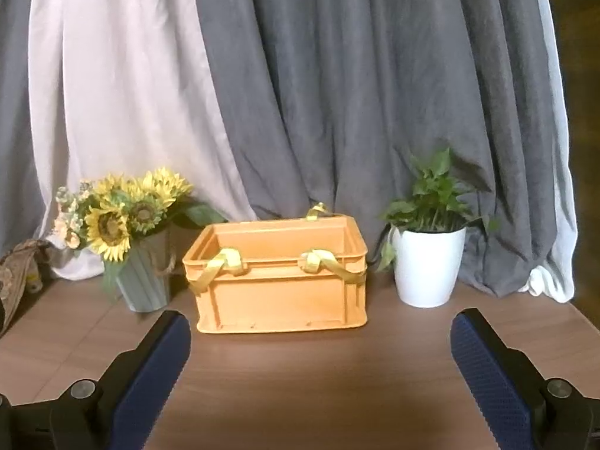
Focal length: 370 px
<question>the yellow bin, width
Use m. Return JSON.</question>
<answer>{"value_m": 0.283}</answer>
<question>How far is the potted green plant at pixel (424, 245) away from the yellow bin at pixel (266, 274) in m? Return JSON.</question>
<answer>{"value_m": 0.263}</answer>
<question>Tell me the distance from the camera to the potted green plant at pixel (424, 245). Use m. Return JSON.</question>
<answer>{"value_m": 0.593}</answer>
